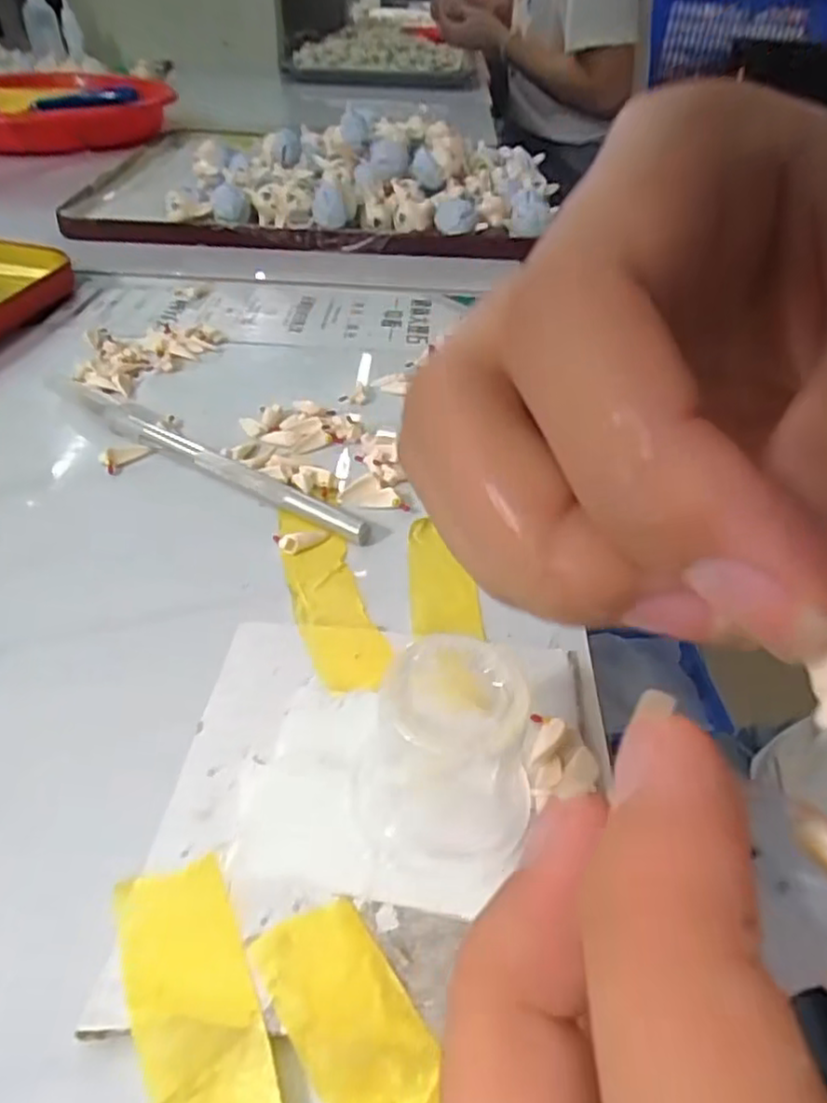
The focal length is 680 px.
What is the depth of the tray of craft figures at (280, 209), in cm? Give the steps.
Endpoints: (78, 190), (554, 213)
True span ≈ 31.5 cm
Span in the image = √((554 − 78)² + (213 − 190)²) = 477 px
Depth = focal length × true span / span in the image = 680 × 31.5 / 477 = 44.9 cm
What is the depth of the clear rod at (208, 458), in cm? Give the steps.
Endpoints: (54, 386), (372, 533)
True span ≈ 12.4 cm
Span in the image = √((372 − 54)² + (533 − 386)²) = 350 px
Depth = focal length × true span / span in the image = 680 × 12.4 / 350 = 24.1 cm
